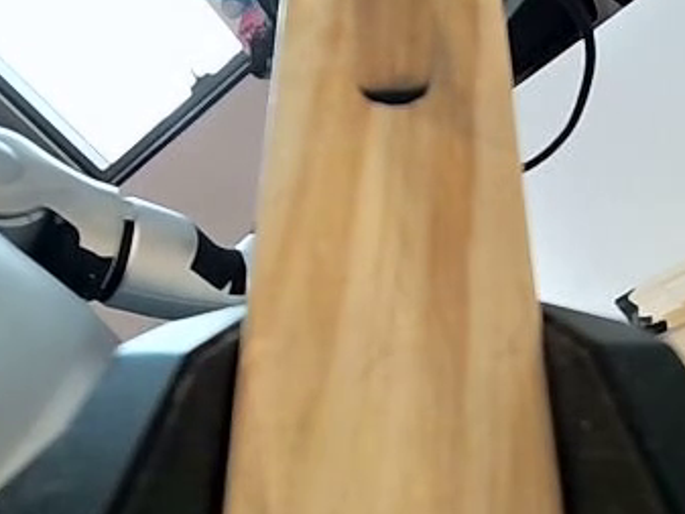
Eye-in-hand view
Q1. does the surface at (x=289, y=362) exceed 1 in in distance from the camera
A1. Yes

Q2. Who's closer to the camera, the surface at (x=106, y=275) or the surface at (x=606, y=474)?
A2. The surface at (x=606, y=474)

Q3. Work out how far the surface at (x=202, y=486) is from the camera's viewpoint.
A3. 2.8 in

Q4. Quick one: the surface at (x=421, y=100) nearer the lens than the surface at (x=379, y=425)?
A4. No

